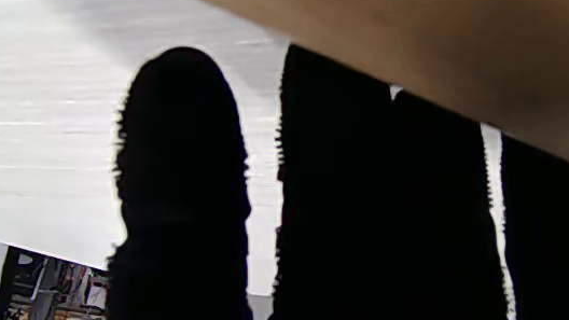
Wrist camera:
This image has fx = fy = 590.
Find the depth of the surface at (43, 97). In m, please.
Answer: 0.155 metres
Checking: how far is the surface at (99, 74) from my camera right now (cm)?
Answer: 13.8 centimetres
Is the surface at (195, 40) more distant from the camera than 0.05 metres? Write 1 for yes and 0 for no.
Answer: 1
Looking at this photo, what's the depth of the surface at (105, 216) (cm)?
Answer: 27.8 centimetres
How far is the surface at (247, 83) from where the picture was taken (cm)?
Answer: 13.2 centimetres
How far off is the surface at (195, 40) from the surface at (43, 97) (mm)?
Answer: 58 millimetres
